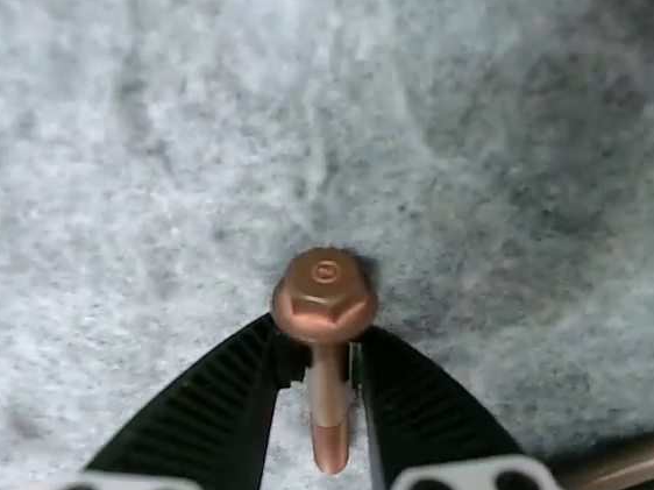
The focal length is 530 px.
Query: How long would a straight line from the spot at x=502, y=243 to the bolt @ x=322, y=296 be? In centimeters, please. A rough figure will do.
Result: They're about 4 centimetres apart.
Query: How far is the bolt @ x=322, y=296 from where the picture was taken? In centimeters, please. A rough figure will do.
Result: The bolt @ x=322, y=296 sits about 10 centimetres away.
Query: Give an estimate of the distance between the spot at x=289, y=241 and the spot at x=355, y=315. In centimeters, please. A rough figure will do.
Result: Best guess: 2 centimetres.
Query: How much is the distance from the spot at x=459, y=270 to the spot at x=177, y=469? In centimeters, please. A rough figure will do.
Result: Approximately 6 centimetres.
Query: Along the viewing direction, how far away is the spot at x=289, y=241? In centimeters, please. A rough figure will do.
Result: Somewhere near 10 centimetres.
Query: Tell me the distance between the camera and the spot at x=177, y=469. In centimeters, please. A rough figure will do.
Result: It's about 8 centimetres away.
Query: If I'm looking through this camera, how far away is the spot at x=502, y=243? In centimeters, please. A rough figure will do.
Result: About 10 centimetres from the camera.
